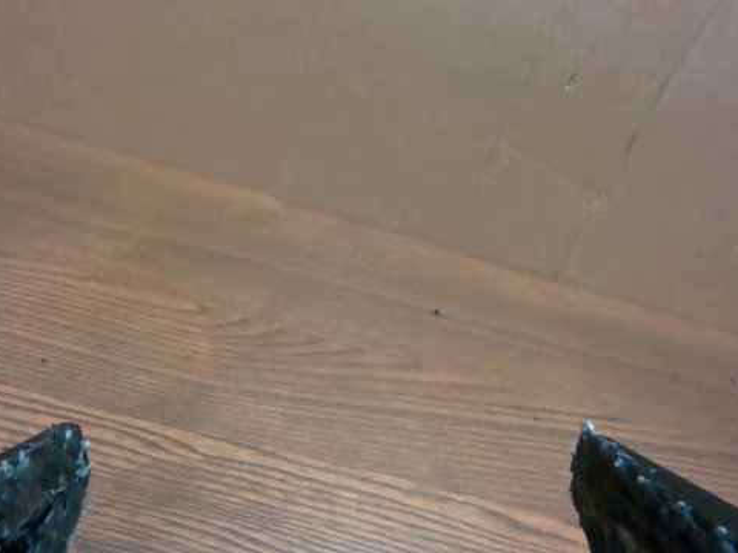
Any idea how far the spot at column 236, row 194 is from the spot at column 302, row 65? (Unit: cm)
16.3

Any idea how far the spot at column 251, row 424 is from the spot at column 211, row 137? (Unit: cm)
39.5

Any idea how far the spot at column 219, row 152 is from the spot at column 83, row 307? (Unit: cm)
30.4

